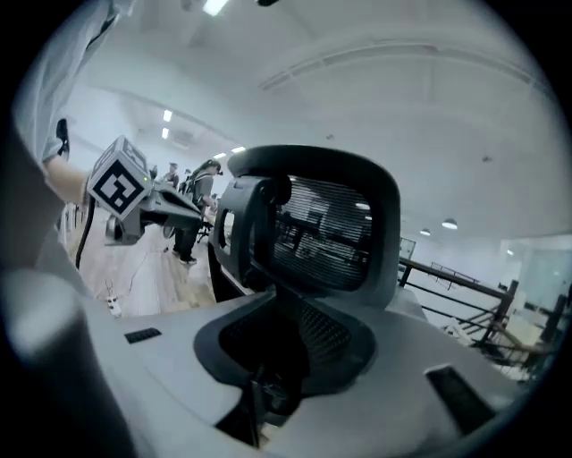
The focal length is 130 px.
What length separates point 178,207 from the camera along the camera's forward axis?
194 millimetres

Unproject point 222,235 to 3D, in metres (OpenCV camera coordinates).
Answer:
(-0.078, 0.012, 0.155)

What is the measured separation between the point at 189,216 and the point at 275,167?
0.176 meters

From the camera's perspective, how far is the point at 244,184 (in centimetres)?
13.4

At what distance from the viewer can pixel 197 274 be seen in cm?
155.8

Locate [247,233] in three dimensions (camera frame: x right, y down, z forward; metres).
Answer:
(-0.039, 0.008, 0.127)

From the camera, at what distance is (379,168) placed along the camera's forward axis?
0.090 metres

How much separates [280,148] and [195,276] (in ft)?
6.408

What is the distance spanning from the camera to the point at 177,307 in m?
0.936

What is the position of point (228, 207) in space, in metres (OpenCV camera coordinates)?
(-0.064, -0.019, 0.140)

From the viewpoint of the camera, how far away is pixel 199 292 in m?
1.258

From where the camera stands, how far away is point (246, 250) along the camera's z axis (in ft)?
0.431

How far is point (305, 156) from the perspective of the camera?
108mm

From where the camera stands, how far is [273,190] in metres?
0.138
